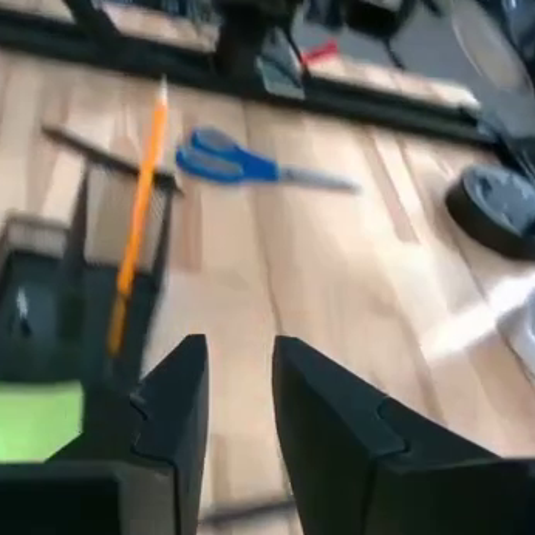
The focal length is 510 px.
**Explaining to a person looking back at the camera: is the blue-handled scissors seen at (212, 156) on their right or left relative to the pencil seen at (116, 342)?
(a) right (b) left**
(b) left

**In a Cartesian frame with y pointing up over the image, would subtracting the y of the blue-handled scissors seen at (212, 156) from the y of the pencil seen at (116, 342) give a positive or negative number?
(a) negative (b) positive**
(a) negative

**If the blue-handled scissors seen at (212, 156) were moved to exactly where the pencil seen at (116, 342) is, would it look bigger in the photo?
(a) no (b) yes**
(b) yes

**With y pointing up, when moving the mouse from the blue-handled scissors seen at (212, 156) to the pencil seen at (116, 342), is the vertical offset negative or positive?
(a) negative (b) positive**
(a) negative

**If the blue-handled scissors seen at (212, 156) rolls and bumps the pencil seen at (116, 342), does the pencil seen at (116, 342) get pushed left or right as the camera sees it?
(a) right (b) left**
(b) left

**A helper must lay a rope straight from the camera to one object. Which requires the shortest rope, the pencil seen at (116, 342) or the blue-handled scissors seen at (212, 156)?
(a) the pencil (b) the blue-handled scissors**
(a) the pencil

